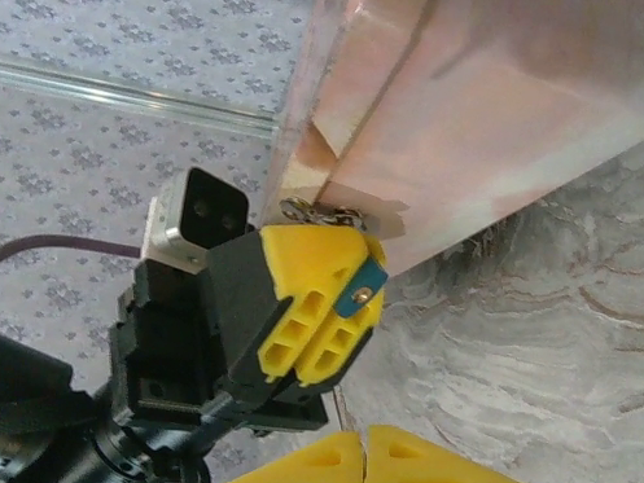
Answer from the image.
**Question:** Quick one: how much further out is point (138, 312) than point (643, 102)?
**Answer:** Just about 3.1 inches.

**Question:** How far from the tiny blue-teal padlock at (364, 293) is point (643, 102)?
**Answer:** I get 4.3 inches.

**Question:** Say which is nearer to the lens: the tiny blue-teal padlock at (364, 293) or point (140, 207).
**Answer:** It's the tiny blue-teal padlock at (364, 293).

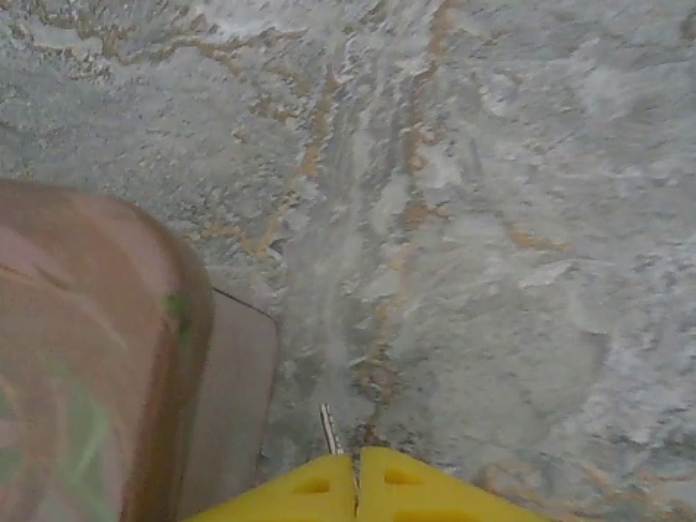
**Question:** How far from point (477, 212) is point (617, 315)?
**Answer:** I get 1.8 inches.

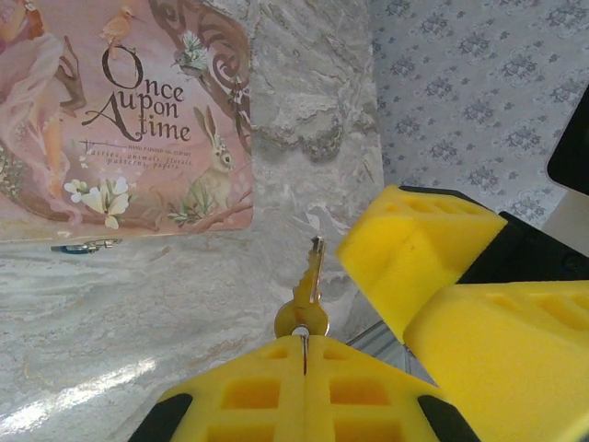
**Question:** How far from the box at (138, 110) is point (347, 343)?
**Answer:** I get 18.4 inches.

